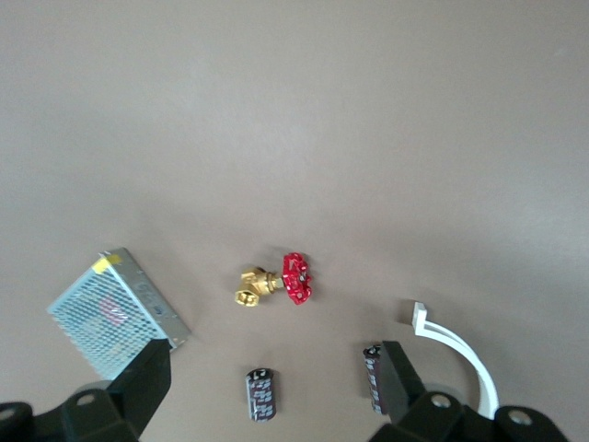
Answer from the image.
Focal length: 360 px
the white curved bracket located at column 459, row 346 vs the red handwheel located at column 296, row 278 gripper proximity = the red handwheel
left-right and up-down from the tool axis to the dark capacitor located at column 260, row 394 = left 2.9 centimeters and down 13.6 centimeters
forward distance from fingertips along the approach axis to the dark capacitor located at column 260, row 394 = 20.2 centimeters
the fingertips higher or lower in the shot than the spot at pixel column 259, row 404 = higher
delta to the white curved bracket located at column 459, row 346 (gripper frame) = right 16.5 centimeters, down 6.9 centimeters and forward 16.8 centimeters
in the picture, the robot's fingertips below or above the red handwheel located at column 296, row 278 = below
